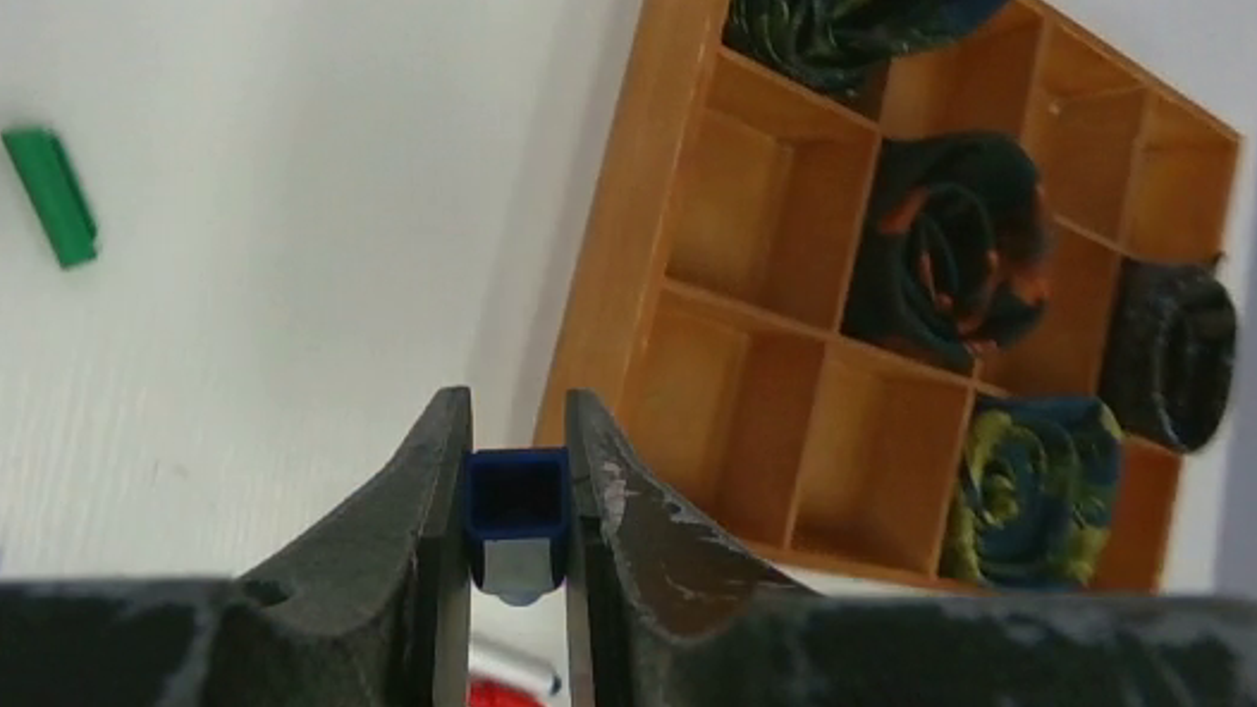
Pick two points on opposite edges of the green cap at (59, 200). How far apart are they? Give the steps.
Actual size ≈ 4.0 cm
Opposite edges: (26, 128), (87, 260)
Size in the image = √((87 − 26)² + (260 − 128)²) = 145 px
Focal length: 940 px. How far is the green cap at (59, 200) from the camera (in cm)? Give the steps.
Depth = focal length × actual size / size in the image = 940 × 4.0 / 145 = 25.9 cm
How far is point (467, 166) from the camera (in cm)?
33.3
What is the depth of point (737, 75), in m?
0.337
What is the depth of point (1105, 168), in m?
0.448
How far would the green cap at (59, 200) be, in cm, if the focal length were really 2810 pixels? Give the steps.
Depth = focal length × actual size / size in the image = 2810 × 4.0 / 145 = 77.5 cm
